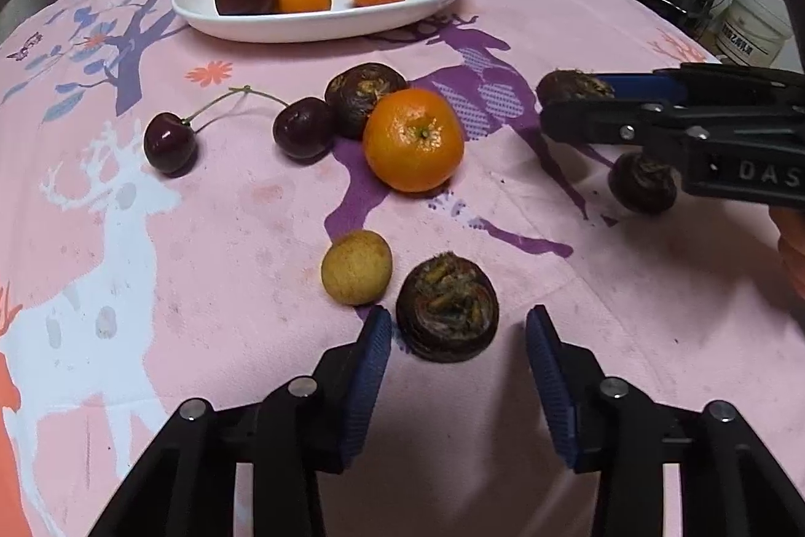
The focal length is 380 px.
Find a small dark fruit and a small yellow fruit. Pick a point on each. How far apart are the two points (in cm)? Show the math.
Small dark fruit: at (303, 130), depth ≈ 14.8 cm
Small yellow fruit: at (357, 266), depth ≈ 11.6 cm
Difference across the image ≈ 6.3 cm
Depth difference = 14.8 − 11.6 = 3.2 cm
Total distance = √(difference across the image² + depth difference²) = √(6.3² + 3.2²) = 7.1 cm
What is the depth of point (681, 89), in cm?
14.8
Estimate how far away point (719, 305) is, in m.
0.151
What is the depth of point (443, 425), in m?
0.107
